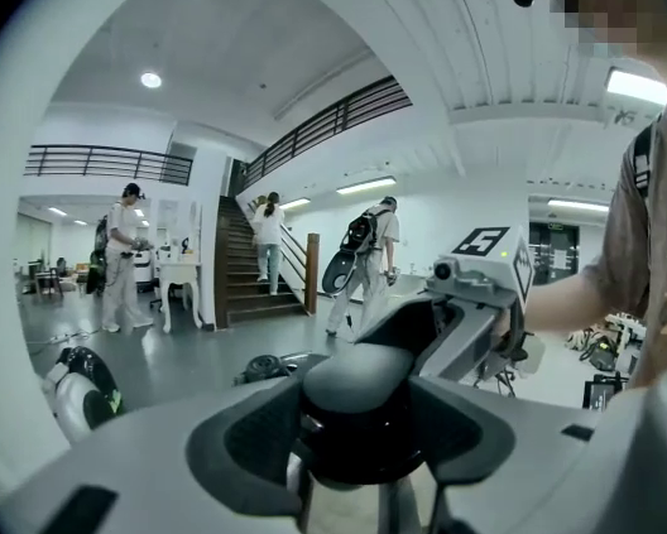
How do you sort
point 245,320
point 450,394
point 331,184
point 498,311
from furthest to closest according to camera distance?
point 331,184 > point 245,320 > point 498,311 > point 450,394

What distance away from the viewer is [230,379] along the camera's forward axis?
3.815 feet

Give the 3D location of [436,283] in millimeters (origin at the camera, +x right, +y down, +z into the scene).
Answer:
(111, 16, 186)

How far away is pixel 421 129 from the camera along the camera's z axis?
181.0cm

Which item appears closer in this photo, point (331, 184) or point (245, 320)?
point (245, 320)

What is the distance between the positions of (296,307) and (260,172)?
3923 millimetres

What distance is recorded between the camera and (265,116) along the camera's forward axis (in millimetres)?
5378

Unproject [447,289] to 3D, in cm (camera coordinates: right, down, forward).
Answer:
(11.6, 2.2, 17.2)

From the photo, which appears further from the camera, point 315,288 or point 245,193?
point 245,193

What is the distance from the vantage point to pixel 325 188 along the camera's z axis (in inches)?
170.98

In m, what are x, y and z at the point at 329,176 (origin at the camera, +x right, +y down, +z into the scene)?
(-0.108, -1.810, 3.638)

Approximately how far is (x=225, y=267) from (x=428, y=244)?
296.9 cm

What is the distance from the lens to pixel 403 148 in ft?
7.838

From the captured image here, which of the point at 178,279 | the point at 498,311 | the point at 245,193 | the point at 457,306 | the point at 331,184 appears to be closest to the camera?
the point at 498,311

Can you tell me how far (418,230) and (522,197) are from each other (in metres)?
1.731

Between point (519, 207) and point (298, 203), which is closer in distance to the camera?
point (519, 207)

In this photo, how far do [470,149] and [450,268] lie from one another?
3082 millimetres

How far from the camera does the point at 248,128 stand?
5277 millimetres

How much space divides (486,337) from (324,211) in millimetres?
4762

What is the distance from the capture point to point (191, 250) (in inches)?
85.74

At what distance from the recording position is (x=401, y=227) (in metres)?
3.293

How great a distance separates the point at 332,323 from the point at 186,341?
1.599 metres

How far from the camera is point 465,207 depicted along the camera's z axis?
252.7cm
